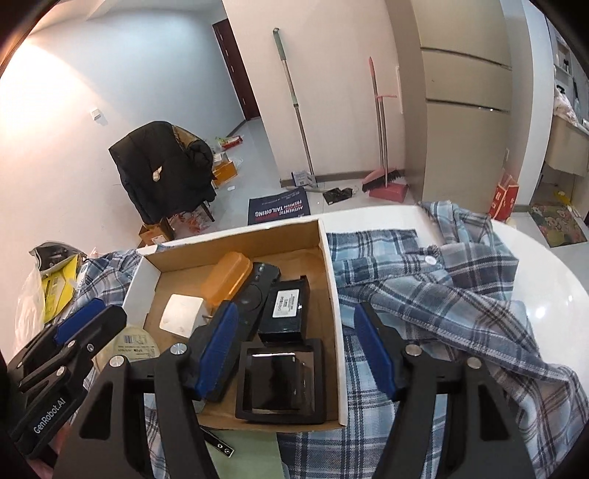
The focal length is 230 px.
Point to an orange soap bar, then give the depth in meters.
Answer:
(226,278), 0.219 meters

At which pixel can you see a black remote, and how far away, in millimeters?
(260, 291), 217 millimeters

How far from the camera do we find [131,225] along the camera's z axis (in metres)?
1.614

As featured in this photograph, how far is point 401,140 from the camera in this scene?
128.3 centimetres

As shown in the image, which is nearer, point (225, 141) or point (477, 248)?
point (477, 248)

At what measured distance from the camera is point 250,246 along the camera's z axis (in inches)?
9.74

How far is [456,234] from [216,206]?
1864mm

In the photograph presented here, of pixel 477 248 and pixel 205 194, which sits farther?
pixel 205 194

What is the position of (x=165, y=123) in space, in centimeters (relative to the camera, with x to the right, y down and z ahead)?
(-77.6, -74.7, 106.7)

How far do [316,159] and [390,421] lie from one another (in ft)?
5.214

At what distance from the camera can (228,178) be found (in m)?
2.110

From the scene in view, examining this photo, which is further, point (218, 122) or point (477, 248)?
point (218, 122)

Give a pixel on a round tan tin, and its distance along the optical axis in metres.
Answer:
(138,345), 0.162 metres

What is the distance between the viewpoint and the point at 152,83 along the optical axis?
5.250 ft

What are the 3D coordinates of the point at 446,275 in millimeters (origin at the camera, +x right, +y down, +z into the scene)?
(140, 27, 171)

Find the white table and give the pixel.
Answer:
(545, 280)

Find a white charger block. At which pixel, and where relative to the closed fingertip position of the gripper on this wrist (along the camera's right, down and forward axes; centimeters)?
[182, 319], offset (-11.5, 3.8, 7.5)

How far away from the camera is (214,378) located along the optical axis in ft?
0.240

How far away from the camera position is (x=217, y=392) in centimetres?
16.0

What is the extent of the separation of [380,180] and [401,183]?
0.193 meters

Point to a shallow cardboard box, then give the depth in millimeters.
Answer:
(325, 260), 194 millimeters

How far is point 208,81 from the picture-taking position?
2581 millimetres

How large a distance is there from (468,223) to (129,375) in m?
0.313
